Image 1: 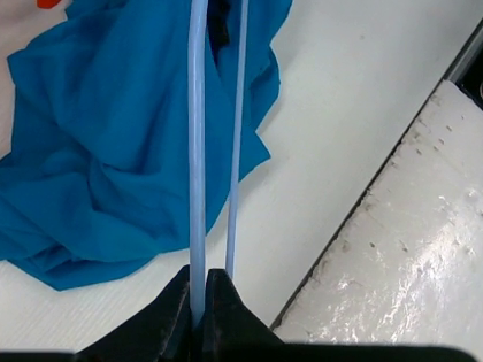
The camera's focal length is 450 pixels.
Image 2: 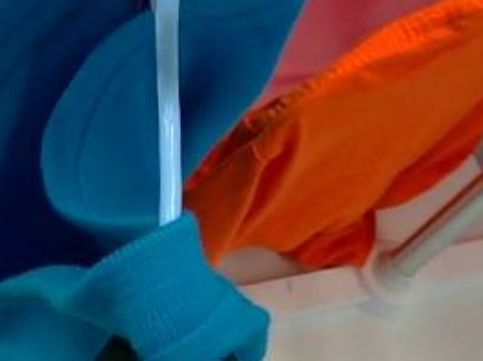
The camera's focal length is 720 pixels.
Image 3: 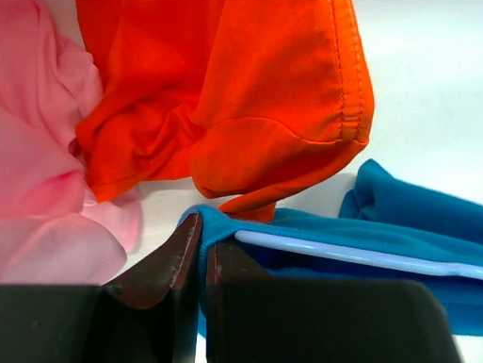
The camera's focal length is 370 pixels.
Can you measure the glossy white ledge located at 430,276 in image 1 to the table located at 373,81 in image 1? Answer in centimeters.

About 20 cm apart.

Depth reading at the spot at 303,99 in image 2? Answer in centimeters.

Its depth is about 29 cm.

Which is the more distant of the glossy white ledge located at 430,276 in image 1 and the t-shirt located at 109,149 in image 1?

The glossy white ledge sits farther back.

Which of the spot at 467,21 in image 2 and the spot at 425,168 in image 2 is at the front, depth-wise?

That would be the spot at 467,21 in image 2.

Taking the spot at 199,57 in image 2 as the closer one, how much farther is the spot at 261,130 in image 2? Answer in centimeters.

The spot at 261,130 in image 2 is 13 cm farther back.

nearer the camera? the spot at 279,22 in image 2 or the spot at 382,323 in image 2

It looks like the spot at 279,22 in image 2 is nearer.

